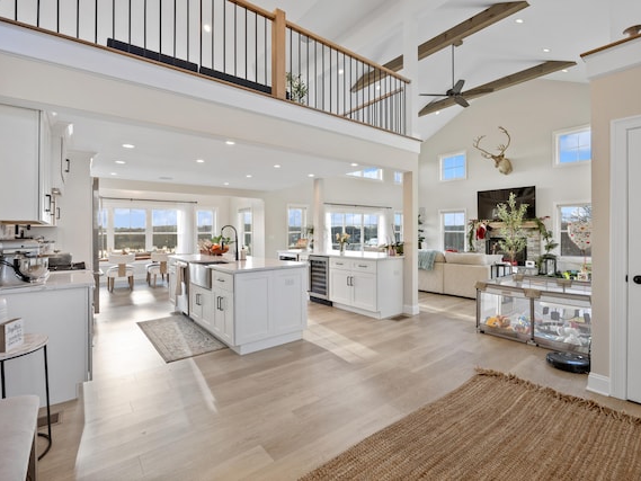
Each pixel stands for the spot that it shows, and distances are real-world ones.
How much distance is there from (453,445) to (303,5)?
5886 millimetres

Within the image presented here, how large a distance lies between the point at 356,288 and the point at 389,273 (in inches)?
21.5

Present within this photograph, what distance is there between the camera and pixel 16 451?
3.75 feet

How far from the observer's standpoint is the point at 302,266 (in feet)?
12.6

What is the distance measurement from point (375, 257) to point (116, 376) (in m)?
3.39

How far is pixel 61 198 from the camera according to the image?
4.68 meters

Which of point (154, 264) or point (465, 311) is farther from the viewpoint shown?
point (154, 264)

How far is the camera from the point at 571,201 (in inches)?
320

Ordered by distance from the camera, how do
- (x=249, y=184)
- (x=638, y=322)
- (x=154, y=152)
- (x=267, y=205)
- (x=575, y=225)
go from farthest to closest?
(x=267, y=205) → (x=249, y=184) → (x=154, y=152) → (x=575, y=225) → (x=638, y=322)

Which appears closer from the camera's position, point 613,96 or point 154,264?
point 613,96

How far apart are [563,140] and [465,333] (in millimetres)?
7217

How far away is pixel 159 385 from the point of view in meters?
2.69

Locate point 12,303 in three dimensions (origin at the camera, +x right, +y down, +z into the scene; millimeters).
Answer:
(-2107, 432, 2231)

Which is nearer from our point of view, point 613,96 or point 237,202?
point 613,96

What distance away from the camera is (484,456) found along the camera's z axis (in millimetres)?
1830

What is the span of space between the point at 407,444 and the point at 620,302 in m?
1.94

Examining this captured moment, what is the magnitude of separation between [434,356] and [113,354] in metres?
3.29

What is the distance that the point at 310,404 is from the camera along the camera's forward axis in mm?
2379

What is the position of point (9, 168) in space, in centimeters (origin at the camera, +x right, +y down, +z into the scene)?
(-208, -48, 218)

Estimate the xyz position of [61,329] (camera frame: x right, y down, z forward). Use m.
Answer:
(-1.92, 0.66, 2.41)

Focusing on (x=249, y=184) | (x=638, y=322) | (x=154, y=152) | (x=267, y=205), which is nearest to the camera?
(x=638, y=322)

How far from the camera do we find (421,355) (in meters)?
3.34

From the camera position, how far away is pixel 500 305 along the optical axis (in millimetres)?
4067
